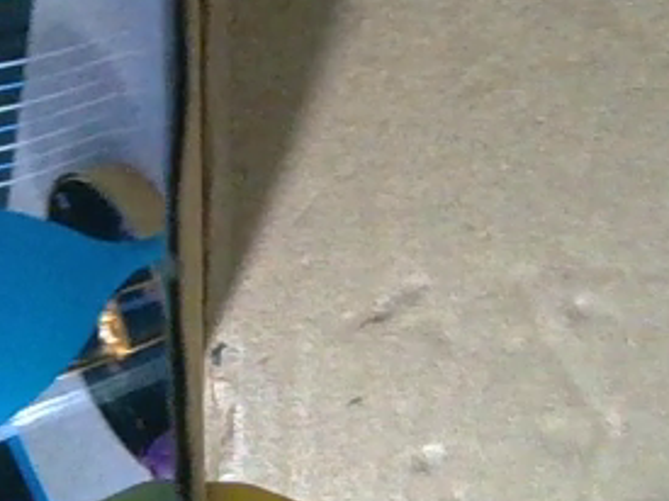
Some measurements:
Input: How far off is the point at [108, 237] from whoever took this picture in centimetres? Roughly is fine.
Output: About 43 cm.
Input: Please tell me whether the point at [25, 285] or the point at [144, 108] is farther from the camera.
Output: The point at [144, 108].
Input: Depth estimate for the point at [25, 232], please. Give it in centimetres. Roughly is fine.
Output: About 31 cm.
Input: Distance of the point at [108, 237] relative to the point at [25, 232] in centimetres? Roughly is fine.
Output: About 12 cm.
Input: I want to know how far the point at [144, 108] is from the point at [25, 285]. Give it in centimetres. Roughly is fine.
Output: About 13 cm.
